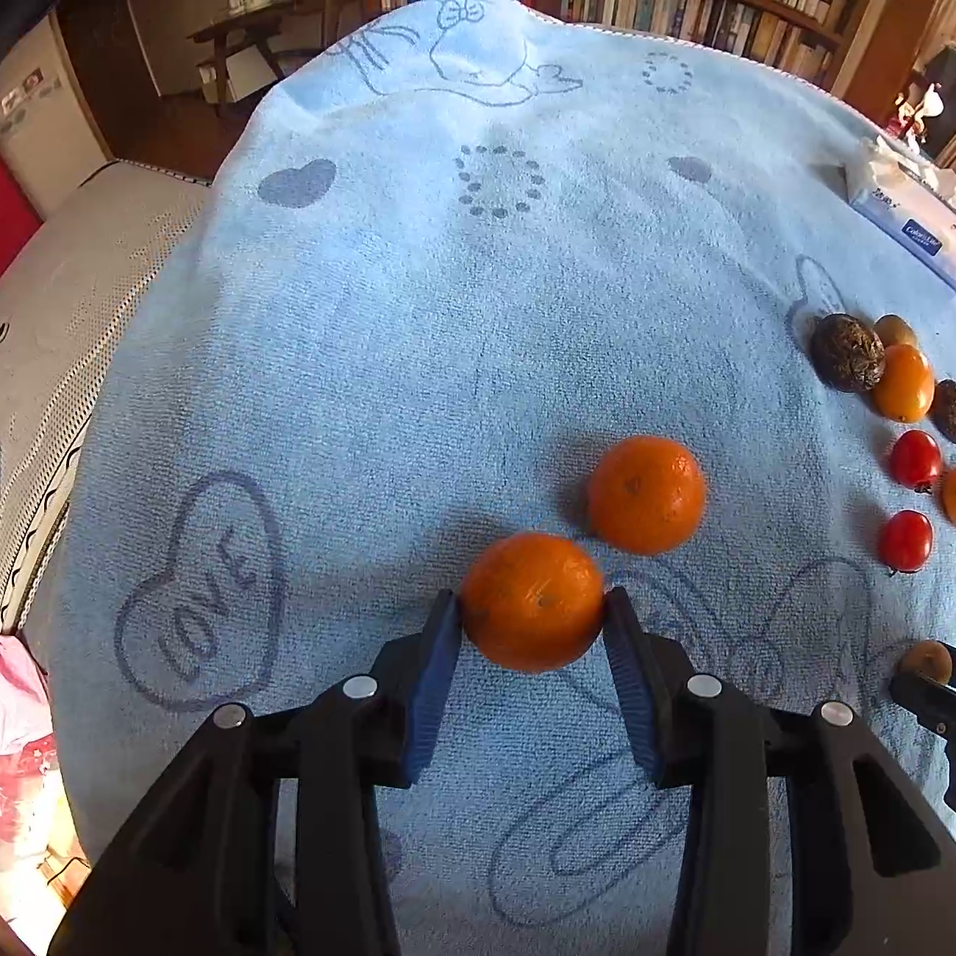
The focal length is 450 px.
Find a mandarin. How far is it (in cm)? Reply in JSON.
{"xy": [533, 601], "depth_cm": 10.7}
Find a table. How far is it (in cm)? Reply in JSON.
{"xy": [463, 332], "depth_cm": 16.7}
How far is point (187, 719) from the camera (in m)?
0.097
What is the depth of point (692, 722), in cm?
6.9
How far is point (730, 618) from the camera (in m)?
0.150
